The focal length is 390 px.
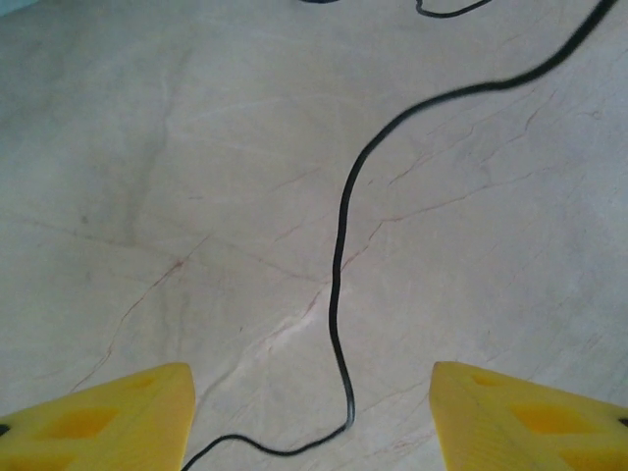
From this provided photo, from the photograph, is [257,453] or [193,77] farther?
[257,453]

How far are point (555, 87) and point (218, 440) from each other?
0.222 metres

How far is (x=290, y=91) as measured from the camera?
0.447 ft

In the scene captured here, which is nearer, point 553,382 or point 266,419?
point 266,419

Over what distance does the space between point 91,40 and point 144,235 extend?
5.9 cm

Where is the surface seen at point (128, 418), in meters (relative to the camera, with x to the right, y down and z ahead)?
(-0.031, 0.031, 0.065)

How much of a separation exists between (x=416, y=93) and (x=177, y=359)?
0.138 m

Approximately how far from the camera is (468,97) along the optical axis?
0.168 meters

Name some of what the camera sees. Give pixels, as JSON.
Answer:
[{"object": "dark cable", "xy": [337, 285]}]

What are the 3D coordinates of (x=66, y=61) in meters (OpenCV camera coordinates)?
(-0.069, -0.050, 0.109)

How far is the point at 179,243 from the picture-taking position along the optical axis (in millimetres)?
130

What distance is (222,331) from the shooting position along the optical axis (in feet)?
0.461

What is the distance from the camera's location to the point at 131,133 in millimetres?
119

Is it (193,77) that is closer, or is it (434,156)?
(193,77)

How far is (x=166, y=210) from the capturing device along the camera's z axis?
0.414ft

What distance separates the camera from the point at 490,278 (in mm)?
191

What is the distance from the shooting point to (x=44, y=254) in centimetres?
11.5

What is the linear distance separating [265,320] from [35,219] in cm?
8.1
